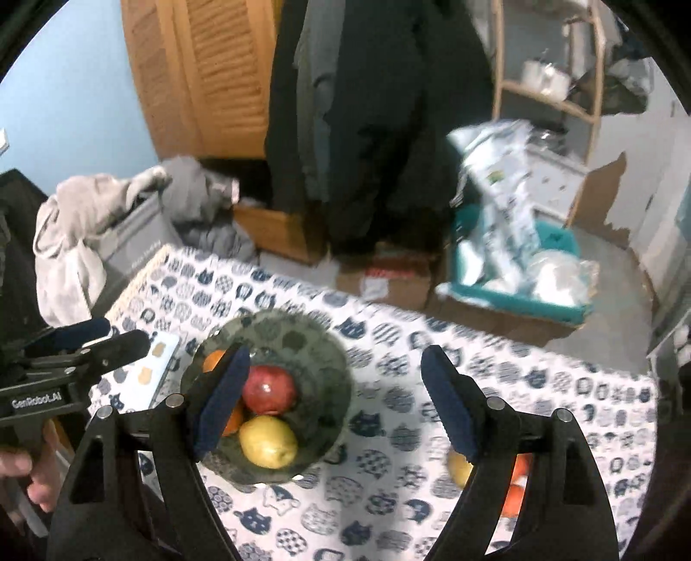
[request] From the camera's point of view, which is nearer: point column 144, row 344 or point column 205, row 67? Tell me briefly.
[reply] Looks like point column 144, row 344.
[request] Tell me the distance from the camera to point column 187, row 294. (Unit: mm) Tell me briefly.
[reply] 466 mm or so.
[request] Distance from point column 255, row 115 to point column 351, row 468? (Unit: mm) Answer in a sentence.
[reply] My estimate is 798 mm.
